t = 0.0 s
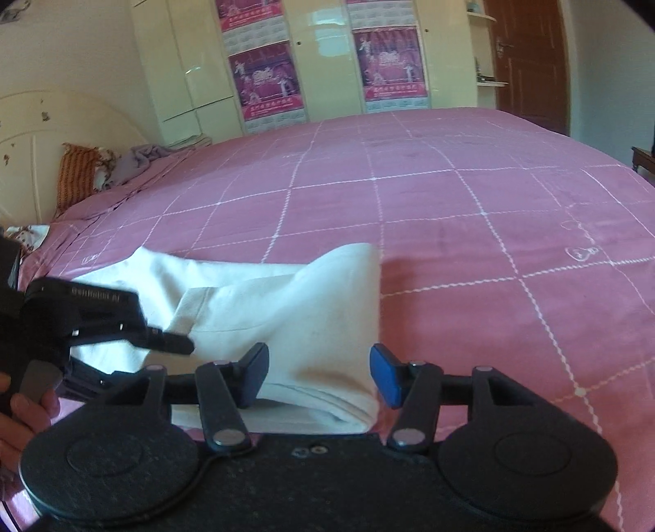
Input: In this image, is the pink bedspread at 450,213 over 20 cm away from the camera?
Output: yes
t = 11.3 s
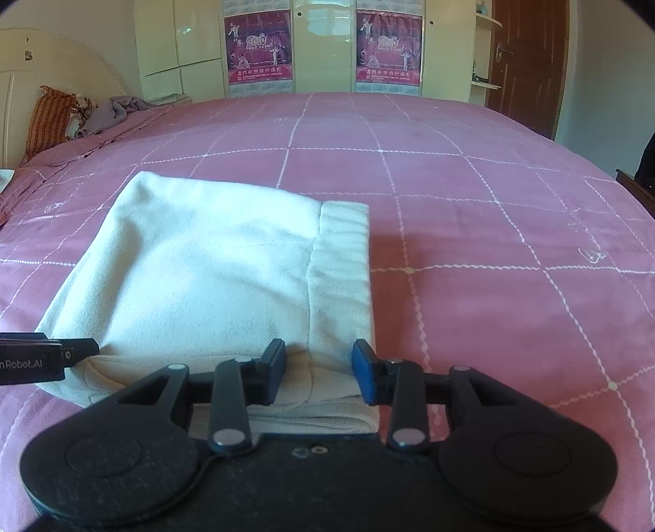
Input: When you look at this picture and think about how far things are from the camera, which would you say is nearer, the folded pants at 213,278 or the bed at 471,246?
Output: folded pants
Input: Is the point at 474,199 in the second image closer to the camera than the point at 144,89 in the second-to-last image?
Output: yes
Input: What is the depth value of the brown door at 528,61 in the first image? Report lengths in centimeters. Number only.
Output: 155.0
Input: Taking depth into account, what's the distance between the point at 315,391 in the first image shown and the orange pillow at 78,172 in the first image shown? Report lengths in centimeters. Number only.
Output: 139.2
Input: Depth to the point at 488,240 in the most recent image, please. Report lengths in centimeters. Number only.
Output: 30.0
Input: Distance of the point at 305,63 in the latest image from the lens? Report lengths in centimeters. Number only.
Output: 146.4
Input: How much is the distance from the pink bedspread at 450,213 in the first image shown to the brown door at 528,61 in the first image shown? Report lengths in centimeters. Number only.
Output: 251.4
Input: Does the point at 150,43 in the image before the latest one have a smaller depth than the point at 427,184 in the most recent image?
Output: no
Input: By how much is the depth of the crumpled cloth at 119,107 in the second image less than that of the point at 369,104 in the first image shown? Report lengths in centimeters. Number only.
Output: 69.6
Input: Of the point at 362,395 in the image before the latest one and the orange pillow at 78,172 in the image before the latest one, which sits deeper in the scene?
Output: orange pillow at 78,172 in the image before the latest one
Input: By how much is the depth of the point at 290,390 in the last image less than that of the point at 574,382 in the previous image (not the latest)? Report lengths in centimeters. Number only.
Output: 3.2
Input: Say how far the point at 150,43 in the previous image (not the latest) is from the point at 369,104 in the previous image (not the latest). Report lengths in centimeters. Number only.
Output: 154.4
